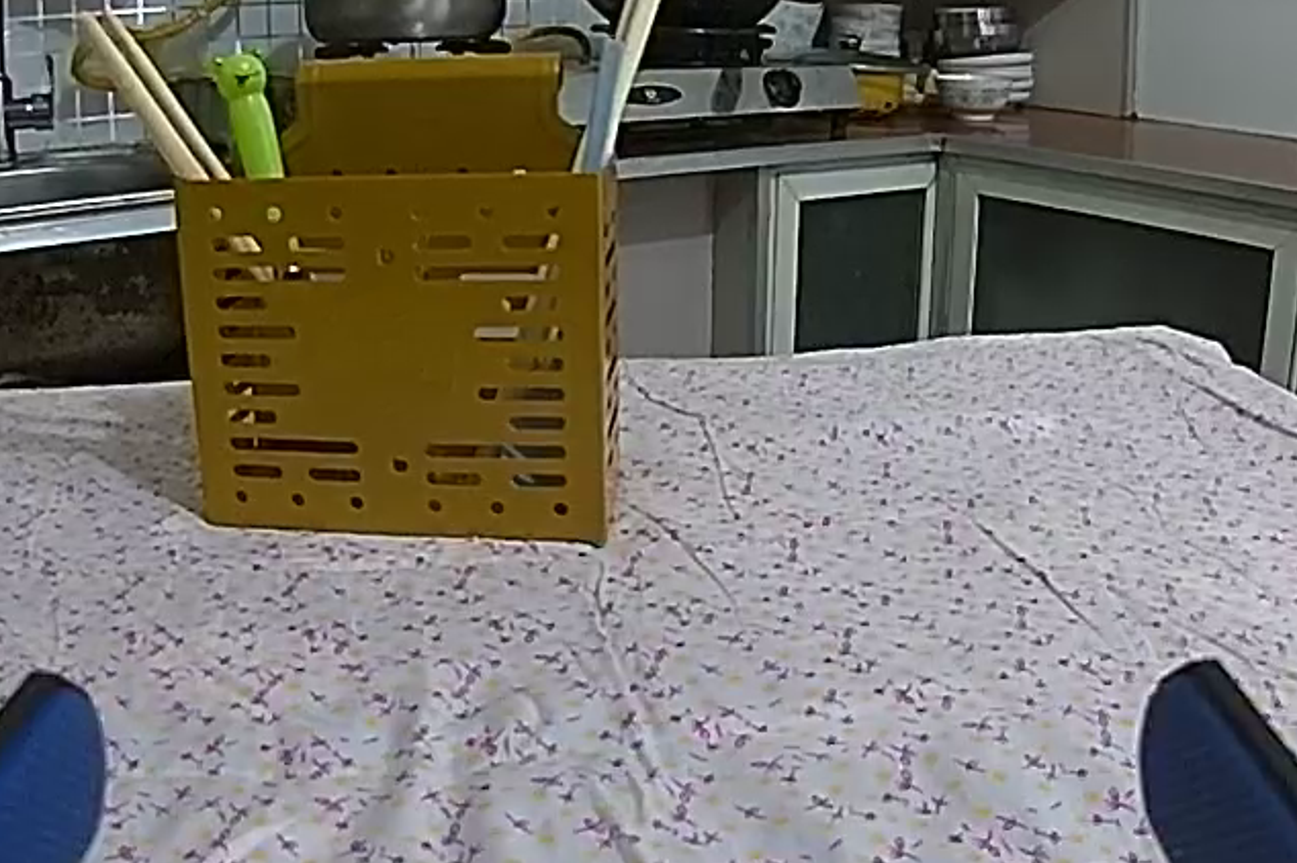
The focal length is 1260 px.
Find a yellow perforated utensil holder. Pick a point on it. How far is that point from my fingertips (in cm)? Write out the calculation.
Where the fingertips would meet: pixel (624, 654), depth ~ 12.9 cm
Yellow perforated utensil holder: pixel (401, 340), depth ~ 43.5 cm
Ahead = object depth - fingertip depth = 43.5 - 12.9 = 30.6 cm
Right of the fingertips ~ -7.5 cm
Down from the fingertips ~ -2.5 cm
Total distance = sqrt(ahead**2 + right**2 + down**2) = sqrt(30.6**2 + (-7.5)**2 + (-2.5)**2) = 31.6 cm
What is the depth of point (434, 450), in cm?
44.5
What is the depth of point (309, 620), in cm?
38.2
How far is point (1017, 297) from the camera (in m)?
1.66
